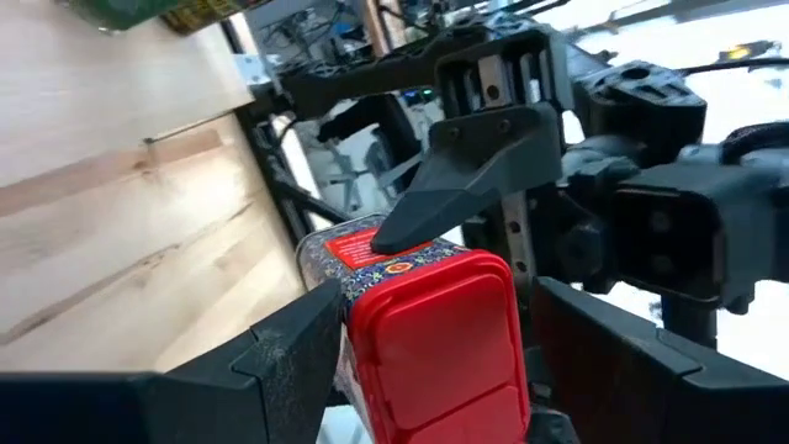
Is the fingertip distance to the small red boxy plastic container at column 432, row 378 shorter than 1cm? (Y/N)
N.
